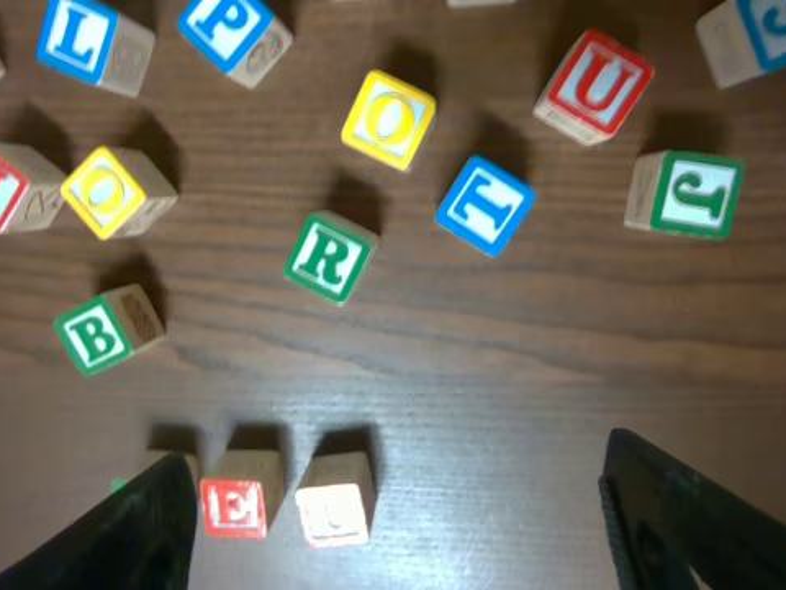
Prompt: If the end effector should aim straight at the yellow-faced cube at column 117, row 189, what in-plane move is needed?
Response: 11.5 cm left and 1.7 cm up should do it.

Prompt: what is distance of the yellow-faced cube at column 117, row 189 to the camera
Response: The yellow-faced cube at column 117, row 189 sits about 22.6 cm away.

